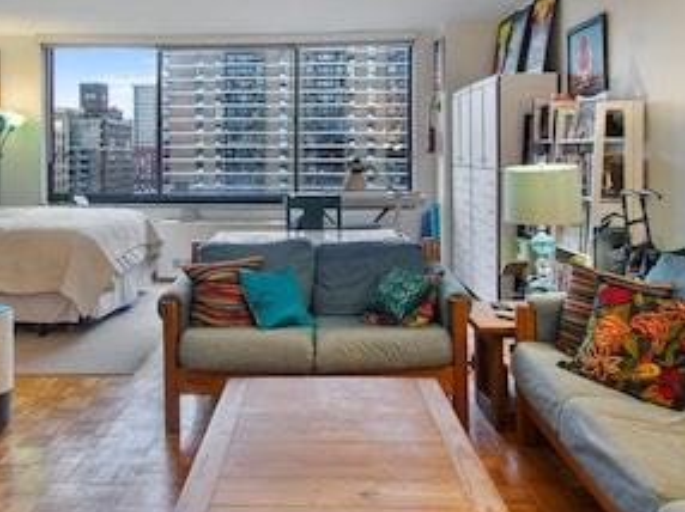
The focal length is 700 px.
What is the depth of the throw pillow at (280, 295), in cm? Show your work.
Edge pixels: (239, 272), (311, 325)
Real span ≈ 43.7 cm
Apparent span = √((311 - 239)² + (325 - 272)²) = 89 px
Depth = focal length · real span / apparent span = 700 · 43.7 / 89 = 343.7 cm
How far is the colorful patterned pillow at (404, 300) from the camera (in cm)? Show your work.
Edge pixels: (368, 301), (436, 301)
Real span ≈ 33.1 cm
Apparent span = 436 - 368 = 68 px
Depth = focal length · real span / apparent span = 700 · 33.1 / 68 = 340.7 cm
